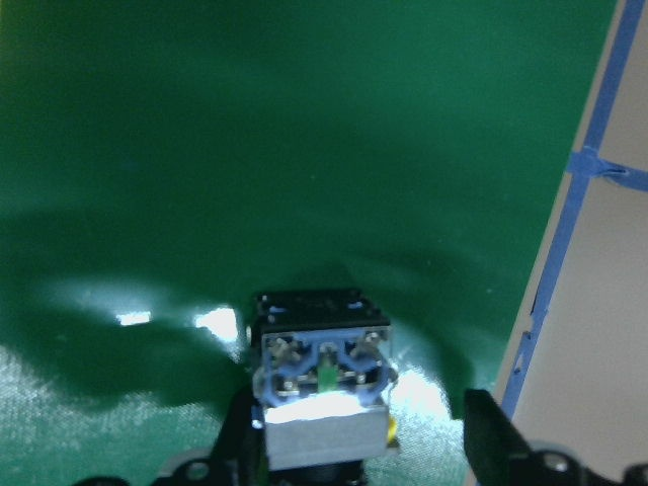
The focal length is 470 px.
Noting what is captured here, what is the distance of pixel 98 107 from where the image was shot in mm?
109

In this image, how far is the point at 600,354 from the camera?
0.263m

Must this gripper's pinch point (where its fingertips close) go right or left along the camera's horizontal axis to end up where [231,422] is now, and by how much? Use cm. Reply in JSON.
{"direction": "left", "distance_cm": 3.9}

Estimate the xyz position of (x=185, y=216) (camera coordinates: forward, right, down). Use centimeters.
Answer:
(12.0, -3.6, -0.7)

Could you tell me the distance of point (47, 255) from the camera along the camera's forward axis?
0.376 feet

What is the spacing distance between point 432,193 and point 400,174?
11mm

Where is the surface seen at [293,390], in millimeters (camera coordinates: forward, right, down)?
(117, -8, 36)

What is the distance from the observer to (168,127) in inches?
4.47

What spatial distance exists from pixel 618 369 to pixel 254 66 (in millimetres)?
268

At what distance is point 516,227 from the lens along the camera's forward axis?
0.141 m

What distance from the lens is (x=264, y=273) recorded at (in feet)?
0.422

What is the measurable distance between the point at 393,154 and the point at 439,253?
0.108ft

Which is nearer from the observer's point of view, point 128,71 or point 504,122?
point 128,71

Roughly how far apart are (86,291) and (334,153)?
0.238 ft

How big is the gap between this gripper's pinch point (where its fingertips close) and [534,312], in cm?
12.9

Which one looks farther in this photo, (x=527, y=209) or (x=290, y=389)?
(x=527, y=209)

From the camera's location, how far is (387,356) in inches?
4.79

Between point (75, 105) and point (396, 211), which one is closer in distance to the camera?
point (75, 105)

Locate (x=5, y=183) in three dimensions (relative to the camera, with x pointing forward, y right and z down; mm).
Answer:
(108, -74, -14)

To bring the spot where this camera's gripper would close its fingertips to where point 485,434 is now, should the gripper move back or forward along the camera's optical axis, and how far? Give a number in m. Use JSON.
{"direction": "back", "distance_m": 0.029}

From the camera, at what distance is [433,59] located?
0.406 ft

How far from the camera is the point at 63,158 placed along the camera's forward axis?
110 millimetres

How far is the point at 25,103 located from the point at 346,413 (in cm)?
10.6

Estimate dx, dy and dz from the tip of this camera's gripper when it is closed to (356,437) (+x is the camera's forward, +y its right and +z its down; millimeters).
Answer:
(-38, -4, -8)
